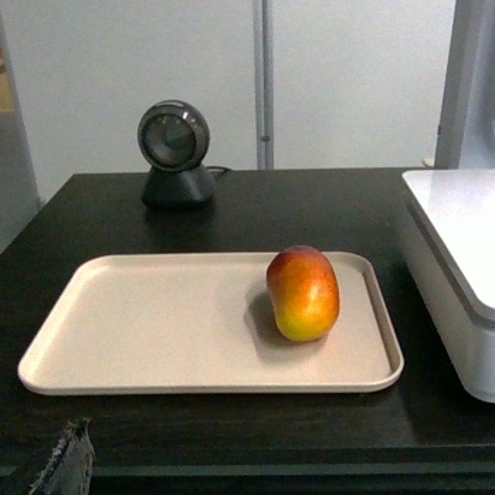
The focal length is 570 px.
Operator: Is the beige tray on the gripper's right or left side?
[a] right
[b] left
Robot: b
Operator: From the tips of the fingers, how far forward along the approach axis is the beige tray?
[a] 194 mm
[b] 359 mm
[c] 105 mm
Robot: b
